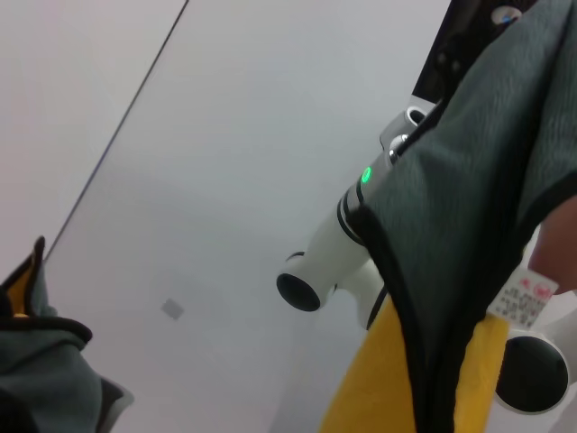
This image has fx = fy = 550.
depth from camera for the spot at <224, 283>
About 32.4 in from the camera.
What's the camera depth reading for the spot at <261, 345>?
31.9 in, roughly.
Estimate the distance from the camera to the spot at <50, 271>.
Roughly 31.6 in from the viewpoint.
